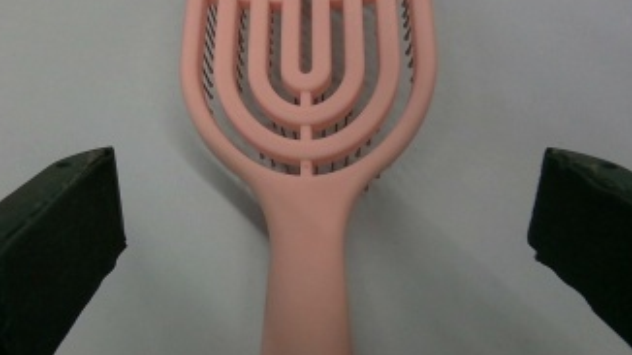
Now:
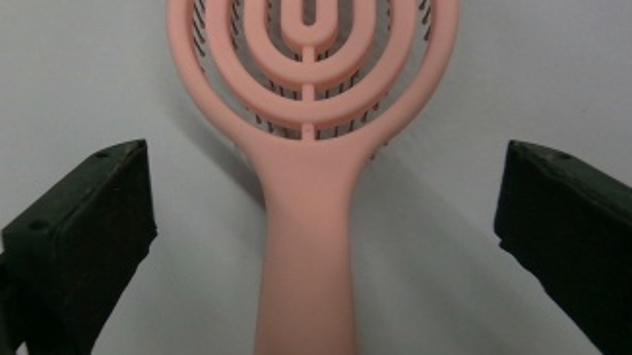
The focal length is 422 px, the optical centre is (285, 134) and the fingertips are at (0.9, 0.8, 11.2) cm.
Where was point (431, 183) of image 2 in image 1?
[423, 211]
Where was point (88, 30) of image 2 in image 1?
[104, 73]
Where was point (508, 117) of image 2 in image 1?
[493, 150]
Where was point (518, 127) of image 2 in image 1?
[502, 159]
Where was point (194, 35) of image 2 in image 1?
[204, 81]
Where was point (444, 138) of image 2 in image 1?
[433, 170]
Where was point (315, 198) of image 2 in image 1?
[313, 227]
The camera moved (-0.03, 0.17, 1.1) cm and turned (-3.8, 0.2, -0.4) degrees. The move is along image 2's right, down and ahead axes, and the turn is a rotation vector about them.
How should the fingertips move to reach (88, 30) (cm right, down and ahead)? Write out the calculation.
In image 1: (104, 73)
Lens distortion: small
Without the rotation = (104, 73) rotated by (3.8, -0.2, 0.4) degrees = (101, 43)
Parallax in x = 101 - 88 = 13 px
Pixels from centre = 101 - 285 = -184 px
Depth = (focal length · move right - pixels from centre · move ahead) / parallax = (422 · (-0.03) - (-184) · 1.1) / 13 = (-12.66 - (-202.4)) / 13 = 189.74 / 13 = 14.6 cm
Right of the camera = (x - centre x) · depth / focal length = (88 - 285) · 14.6 / 422 = -6.8 cm
Down from the camera = (y - centre y) · depth / focal length = (30 - 134) · 14.6 / 422 = -3.6 cm
Offset = (right, down, depth) - fingertips = (-6.8, -3.6, 14.6) - (0.9, 0.8, 11.2) = (-7.7, -4.4, 3.4) cm
Between the fingers? no
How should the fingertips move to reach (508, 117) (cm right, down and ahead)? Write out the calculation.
In image 1: (493, 150)
Lens distortion: small
Without the rotation = (493, 150) rotated by (3.8, -0.2, 0.4) degrees = (491, 123)
Parallax in x = 491 - 508 = -17 px
Pixels from centre = 491 - 285 = 206 px
Depth = (focal length · move right - pixels from centre · move ahead) / parallax = (422 · (-0.03) - 206 · 1.1) / (-17) = (-12.66 - 226.6) / (-17) = -239.26 / (-17) = 14.1 cm
Right of the camera = (x - centre x) · depth / focal length = (508 - 285) · 14.1 / 422 = 7.5 cm
Down from the camera = (y - centre y) · depth / focal length = (117 - 134) · 14.1 / 422 = -0.6 cm
Offset = (right, down, depth) - fingertips = (7.5, -0.6, 14.1) - (0.9, 0.8, 11.2) = (6.6, -1.4, 2.9) cm
Between the fingers? no
